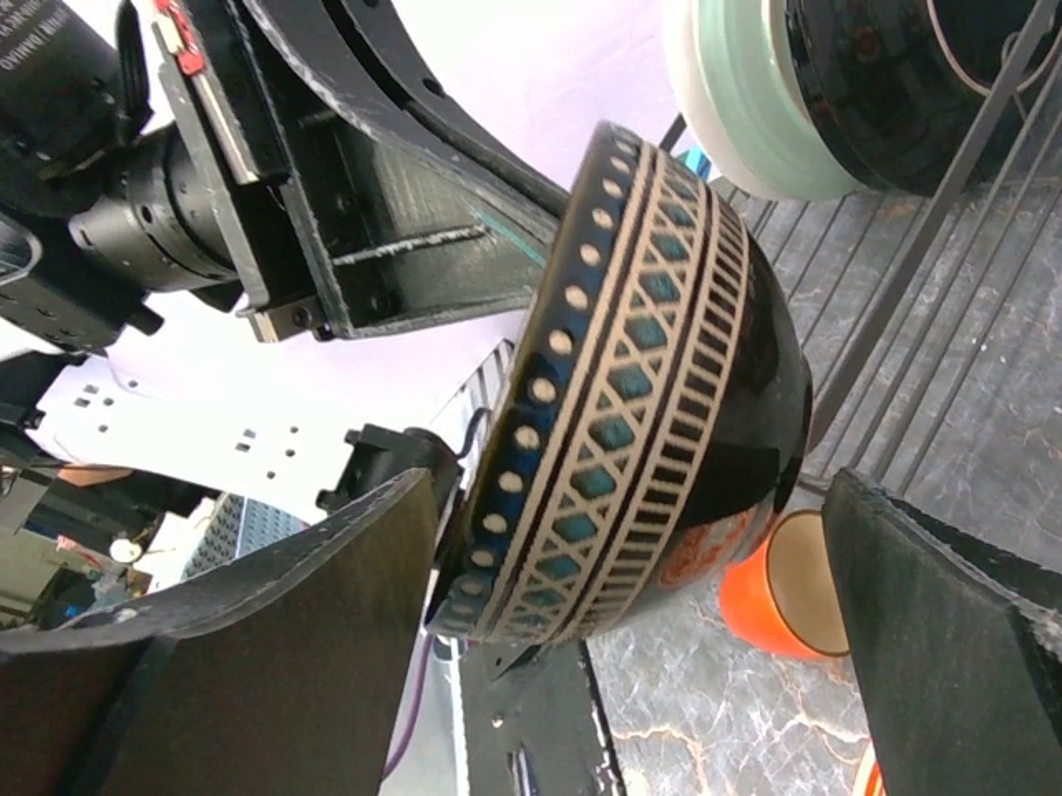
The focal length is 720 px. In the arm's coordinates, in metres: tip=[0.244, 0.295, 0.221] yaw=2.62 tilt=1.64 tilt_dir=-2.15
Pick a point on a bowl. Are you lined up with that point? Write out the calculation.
Bowl: at (638, 471)
Spot straight below the gripper: (1019, 742)
Offset right in the picture ≈ 0.021 m (measured in the arm's xy plane; from this camera angle, the point appears left of the landing spot)
Offset up in the picture ≈ -0.023 m (measured in the arm's xy plane; from this camera angle, the point appears above the landing spot)
Picture right, in the arm's axes = (cos(yaw), sin(yaw)) = (cos(2.62), sin(2.62)) = (-0.867, 0.498)
Picture up, in the arm's axes = (-sin(yaw), cos(yaw)) = (-0.498, -0.867)
Move = offset right × picture right + offset up × picture up = 0.021 × (-0.867, 0.498) + (-0.023) × (-0.498, -0.867) = (-0.007, 0.030) m
New position = tip + move = (0.244, 0.295) + (-0.007, 0.030) = (0.237, 0.325) m
Length of the move = √((-0.007)² + 0.030²) = 0.031 m
Lined up (within 0.02 m)? 0.031 ≥ 0.02, so no
